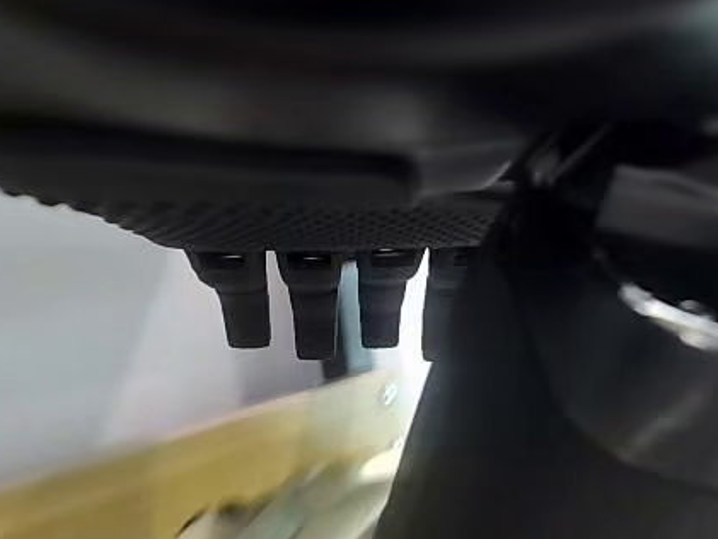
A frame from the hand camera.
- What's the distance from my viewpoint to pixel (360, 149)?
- 0.059 m
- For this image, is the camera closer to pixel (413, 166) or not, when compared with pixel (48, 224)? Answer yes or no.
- yes
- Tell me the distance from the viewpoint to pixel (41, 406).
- 0.159 m
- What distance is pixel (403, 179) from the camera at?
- 0.062 m
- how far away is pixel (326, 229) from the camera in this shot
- 0.080 m
